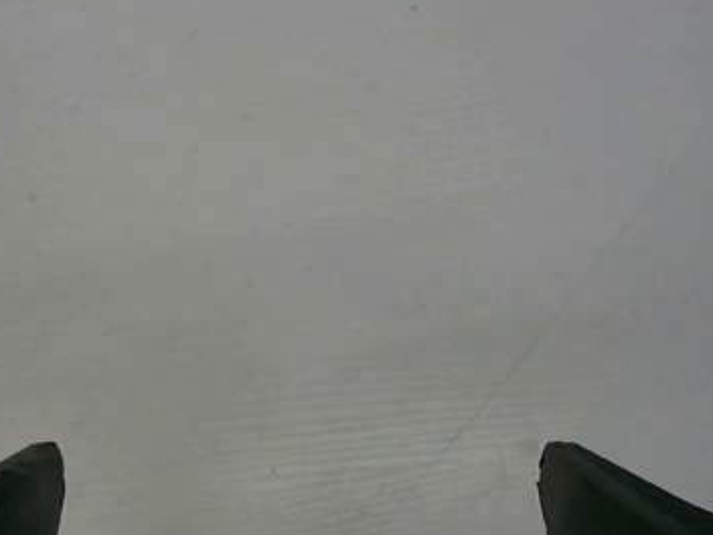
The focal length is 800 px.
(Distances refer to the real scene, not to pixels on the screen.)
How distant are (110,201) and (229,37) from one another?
0.273 feet

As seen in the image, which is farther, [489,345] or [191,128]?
[191,128]

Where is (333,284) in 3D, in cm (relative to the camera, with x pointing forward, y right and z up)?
(28.9, -0.9, -0.7)

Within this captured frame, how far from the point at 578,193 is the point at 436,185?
0.170 ft

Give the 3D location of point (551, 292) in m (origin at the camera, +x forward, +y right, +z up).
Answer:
(0.288, 0.069, -0.009)

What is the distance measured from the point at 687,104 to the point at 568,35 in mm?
53

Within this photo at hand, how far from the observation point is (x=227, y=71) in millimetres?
322

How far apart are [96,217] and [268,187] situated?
0.066 meters

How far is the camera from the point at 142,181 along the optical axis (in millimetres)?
304

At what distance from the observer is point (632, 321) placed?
28.4cm

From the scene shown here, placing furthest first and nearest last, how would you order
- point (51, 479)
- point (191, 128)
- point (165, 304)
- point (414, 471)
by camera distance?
point (191, 128) > point (165, 304) > point (414, 471) > point (51, 479)

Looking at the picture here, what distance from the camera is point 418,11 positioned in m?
0.331

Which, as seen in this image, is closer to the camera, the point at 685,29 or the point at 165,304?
the point at 165,304

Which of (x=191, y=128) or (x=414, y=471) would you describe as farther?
(x=191, y=128)

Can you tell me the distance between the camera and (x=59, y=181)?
0.304 m

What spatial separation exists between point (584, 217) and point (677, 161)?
1.68 inches

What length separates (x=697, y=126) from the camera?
0.312 m

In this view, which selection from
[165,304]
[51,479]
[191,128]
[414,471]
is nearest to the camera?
[51,479]

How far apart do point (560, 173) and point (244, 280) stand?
124mm

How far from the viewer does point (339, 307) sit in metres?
0.286

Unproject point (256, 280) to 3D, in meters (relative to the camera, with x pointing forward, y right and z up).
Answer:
(0.290, -0.037, -0.005)

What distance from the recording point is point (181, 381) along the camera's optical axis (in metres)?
0.276

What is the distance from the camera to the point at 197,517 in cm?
25.9
